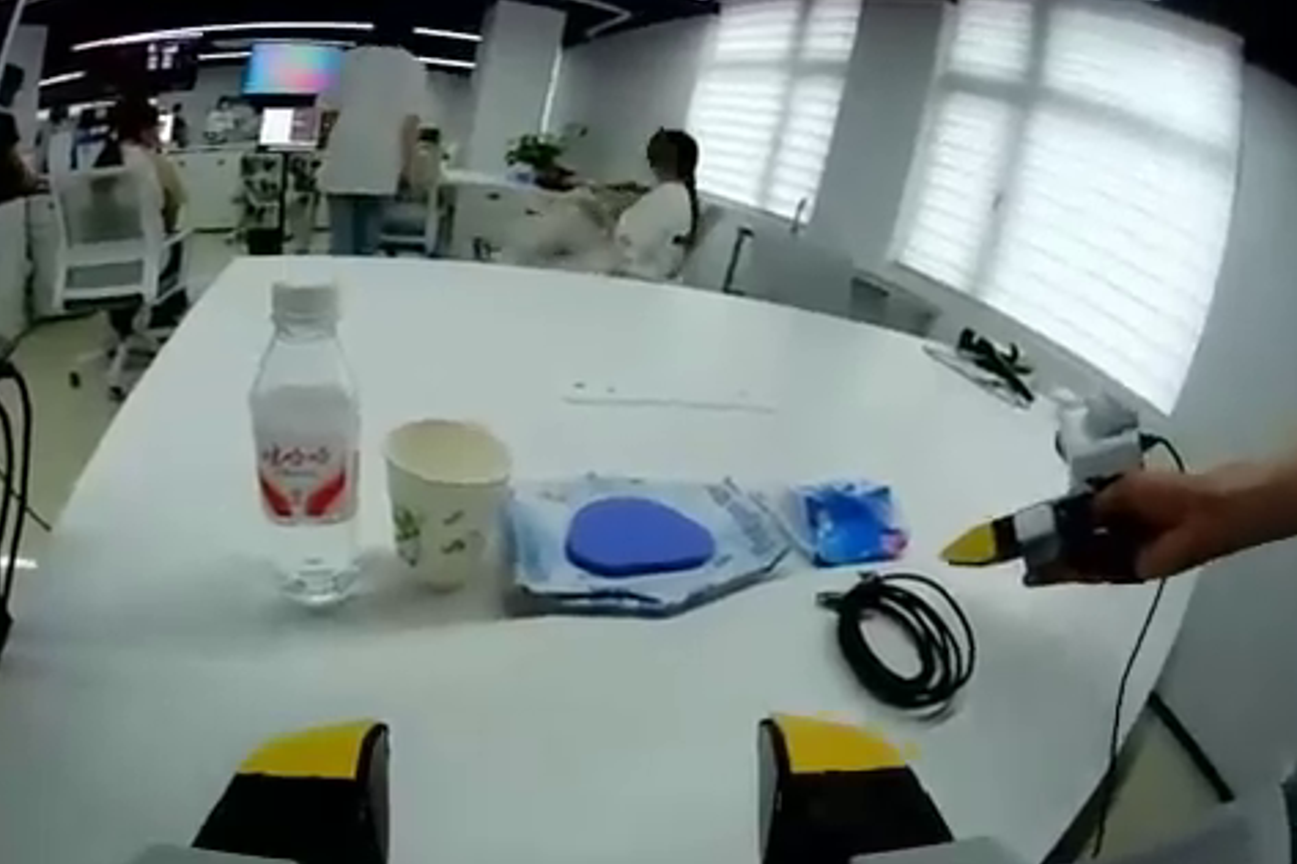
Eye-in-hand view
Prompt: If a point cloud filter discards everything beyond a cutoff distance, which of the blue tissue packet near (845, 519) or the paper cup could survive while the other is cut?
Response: The paper cup.

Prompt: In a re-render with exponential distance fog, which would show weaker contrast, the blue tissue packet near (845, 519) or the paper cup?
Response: The blue tissue packet.

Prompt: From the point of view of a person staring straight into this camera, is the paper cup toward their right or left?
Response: Right.

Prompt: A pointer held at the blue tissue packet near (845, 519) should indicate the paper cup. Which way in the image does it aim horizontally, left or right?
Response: Left.

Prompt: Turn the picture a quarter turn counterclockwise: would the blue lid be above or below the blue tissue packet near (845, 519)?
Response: Below.

